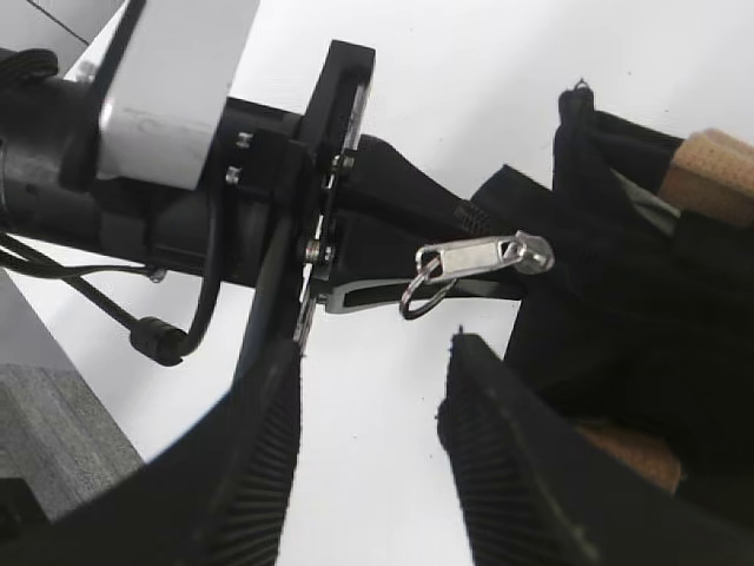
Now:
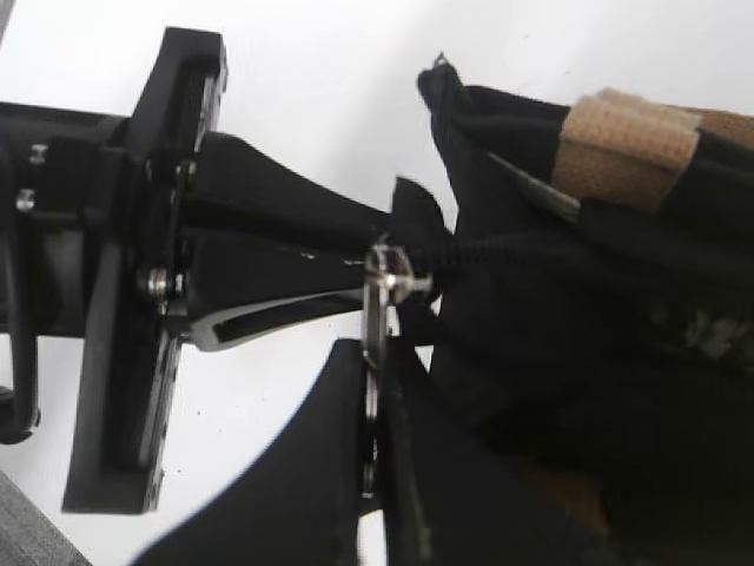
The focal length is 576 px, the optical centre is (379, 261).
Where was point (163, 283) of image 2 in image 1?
[316, 252]
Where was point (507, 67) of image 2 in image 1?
[609, 100]
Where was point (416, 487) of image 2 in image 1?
on the gripper
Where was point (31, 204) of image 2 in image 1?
[236, 179]
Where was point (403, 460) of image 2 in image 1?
on the gripper
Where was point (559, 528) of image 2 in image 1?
on the gripper
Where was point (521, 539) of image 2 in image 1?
on the gripper
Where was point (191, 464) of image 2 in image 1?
hidden
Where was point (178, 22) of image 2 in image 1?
[308, 28]
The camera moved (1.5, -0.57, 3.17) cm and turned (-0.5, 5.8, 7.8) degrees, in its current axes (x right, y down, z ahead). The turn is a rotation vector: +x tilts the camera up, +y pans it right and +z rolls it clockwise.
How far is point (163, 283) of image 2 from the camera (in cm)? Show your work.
Same point in image 1: (316, 252)
Lens distortion: small
Without the rotation = (316, 252) rotated by (0.5, -5.8, -7.8) degrees = (255, 260)
Disparity in x = 255 − 163 = 92 px
Pixels from centre = 255 − 379 = -124 px
Depth = (focal length × move right − pixels from centre × move ahead) ÷ disparity = (576 × 1.5 − (-124) × 3.17) ÷ 92 = (864 − (-393.08)) ÷ 92 = 1257.08 ÷ 92 = 13.7 cm
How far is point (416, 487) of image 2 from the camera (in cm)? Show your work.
Same point in image 1: it moves with the camera, so can't triangulate
Estimated depth ≈ 6.9 cm
